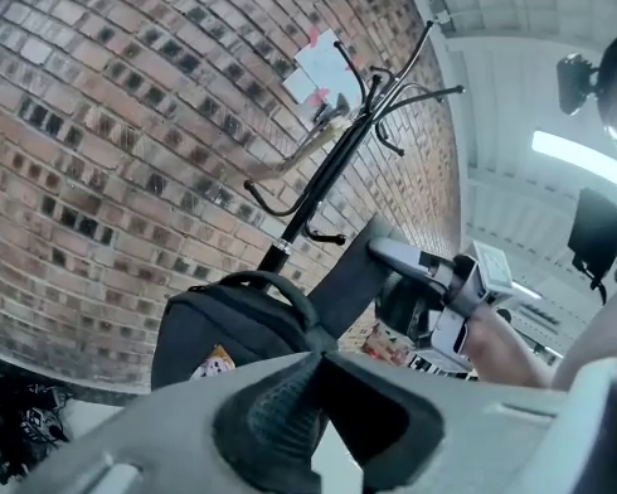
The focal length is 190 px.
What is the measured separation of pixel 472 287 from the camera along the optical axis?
0.507 feet

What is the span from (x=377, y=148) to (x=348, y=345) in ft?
4.667

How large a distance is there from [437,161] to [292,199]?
127.2 cm

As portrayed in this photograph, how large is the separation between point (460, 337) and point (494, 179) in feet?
9.017

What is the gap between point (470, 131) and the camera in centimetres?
151.6

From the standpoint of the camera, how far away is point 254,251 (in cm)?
66.2

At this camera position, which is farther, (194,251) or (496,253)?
(194,251)

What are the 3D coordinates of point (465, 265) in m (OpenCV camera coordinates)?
(0.175, 0.017, 0.172)

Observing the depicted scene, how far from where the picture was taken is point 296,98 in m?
0.533

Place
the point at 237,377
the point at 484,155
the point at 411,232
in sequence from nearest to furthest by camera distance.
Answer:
1. the point at 237,377
2. the point at 411,232
3. the point at 484,155

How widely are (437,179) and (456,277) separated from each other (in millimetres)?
1552

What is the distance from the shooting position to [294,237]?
1.421 feet

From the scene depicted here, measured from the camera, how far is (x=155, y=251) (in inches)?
18.57

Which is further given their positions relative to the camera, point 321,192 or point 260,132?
point 260,132

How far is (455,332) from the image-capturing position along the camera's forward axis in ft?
0.511

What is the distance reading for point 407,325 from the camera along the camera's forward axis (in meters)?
0.192

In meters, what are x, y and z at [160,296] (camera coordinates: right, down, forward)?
(-0.471, 0.147, 0.513)

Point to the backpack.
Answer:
(218, 334)
